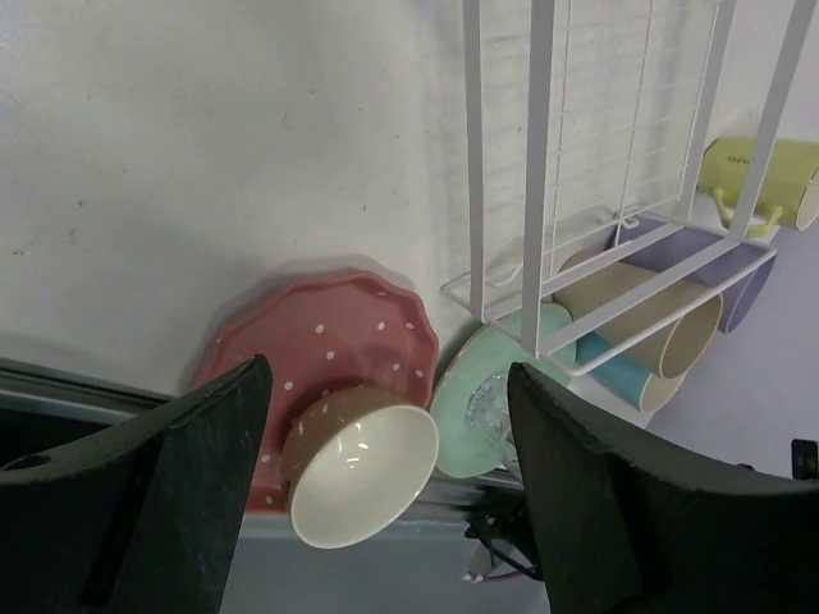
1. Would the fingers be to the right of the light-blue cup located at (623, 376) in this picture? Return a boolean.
false
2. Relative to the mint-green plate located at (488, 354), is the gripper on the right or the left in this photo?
left
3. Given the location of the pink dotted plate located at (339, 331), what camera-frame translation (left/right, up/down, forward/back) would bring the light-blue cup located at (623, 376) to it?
left 0.259 metres, up 0.050 metres and back 0.133 metres
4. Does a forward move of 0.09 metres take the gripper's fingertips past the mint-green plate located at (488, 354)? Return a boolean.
false
